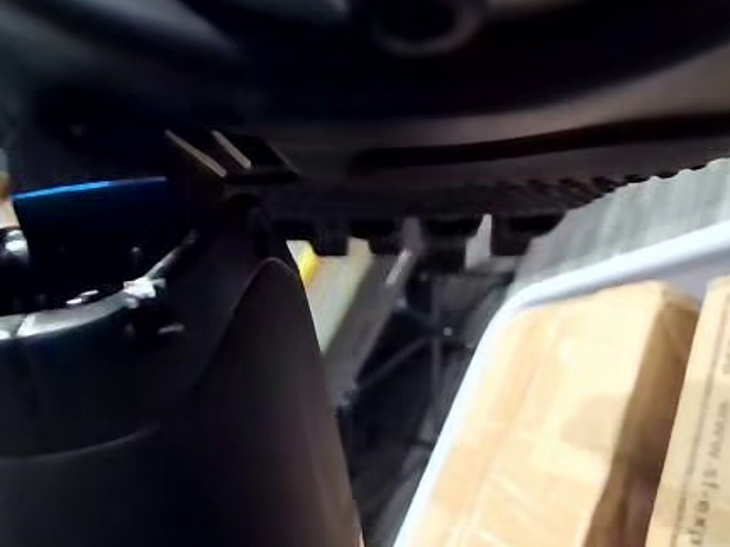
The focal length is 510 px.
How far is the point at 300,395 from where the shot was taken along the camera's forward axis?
0.227 feet

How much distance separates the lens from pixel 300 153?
61 mm

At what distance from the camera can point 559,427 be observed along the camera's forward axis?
0.232 metres

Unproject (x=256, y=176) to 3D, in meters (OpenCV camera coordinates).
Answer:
(-0.014, -0.012, 0.066)

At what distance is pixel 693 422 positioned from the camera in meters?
0.193

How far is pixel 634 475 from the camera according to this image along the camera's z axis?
205 millimetres

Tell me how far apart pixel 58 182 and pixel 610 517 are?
8.61 inches

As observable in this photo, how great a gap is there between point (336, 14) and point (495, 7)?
1.5 cm

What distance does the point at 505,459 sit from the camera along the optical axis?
0.247 m

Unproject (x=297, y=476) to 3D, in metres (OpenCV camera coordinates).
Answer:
(-0.009, 0.027, 0.066)

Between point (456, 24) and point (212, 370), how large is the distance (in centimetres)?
4.3

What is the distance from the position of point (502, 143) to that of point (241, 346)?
3.9 centimetres

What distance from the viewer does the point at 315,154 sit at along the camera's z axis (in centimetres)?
6.2

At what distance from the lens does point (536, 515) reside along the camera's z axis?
0.705 ft

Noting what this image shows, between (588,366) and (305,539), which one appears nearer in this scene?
(305,539)

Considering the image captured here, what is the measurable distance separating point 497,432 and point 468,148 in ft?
0.754

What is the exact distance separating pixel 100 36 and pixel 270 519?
0.055 meters

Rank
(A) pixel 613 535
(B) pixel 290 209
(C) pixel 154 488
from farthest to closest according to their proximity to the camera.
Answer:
(A) pixel 613 535
(B) pixel 290 209
(C) pixel 154 488

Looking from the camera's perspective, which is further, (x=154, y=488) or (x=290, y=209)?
(x=290, y=209)

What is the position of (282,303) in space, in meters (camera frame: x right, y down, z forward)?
(-0.011, 0.004, 0.068)

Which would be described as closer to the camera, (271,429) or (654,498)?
(271,429)

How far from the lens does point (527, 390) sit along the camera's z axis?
0.262 m

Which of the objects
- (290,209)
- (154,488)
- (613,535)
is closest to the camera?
(154,488)
